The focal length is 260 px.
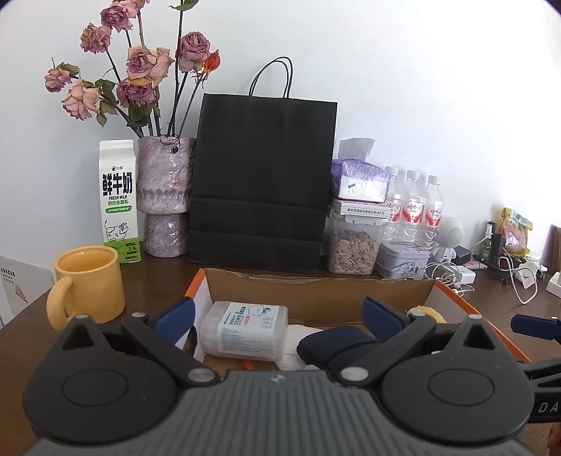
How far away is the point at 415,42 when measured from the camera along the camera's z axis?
47.3 cm

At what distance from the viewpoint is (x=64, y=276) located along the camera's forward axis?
0.224 m

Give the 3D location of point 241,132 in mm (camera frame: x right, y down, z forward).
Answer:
(-67, -182, 444)

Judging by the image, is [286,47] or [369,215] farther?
[286,47]

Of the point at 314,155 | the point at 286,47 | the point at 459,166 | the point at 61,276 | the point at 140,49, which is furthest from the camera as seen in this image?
the point at 459,166

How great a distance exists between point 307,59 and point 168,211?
17.52 inches

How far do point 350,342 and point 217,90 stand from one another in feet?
1.775

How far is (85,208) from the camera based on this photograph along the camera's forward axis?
557 mm

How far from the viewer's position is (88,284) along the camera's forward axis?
24.2 cm

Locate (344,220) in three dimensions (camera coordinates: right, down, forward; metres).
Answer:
(0.118, -0.024, 0.466)

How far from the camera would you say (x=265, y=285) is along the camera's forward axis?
31.4cm

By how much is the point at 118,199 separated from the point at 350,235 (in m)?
0.438

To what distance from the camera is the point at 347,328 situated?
0.252 m

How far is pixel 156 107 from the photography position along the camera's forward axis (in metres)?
0.383

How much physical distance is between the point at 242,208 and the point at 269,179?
0.239ft

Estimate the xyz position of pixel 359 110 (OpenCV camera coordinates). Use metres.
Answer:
(0.183, -0.280, 0.528)

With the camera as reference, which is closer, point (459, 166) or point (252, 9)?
point (252, 9)

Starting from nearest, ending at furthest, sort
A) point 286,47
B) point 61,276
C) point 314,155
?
1. point 61,276
2. point 314,155
3. point 286,47

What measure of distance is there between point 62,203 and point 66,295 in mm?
524

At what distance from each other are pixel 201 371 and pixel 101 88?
553 mm

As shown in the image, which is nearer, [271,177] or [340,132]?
[271,177]

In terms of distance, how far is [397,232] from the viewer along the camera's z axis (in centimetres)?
55.5

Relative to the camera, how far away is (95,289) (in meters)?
0.250
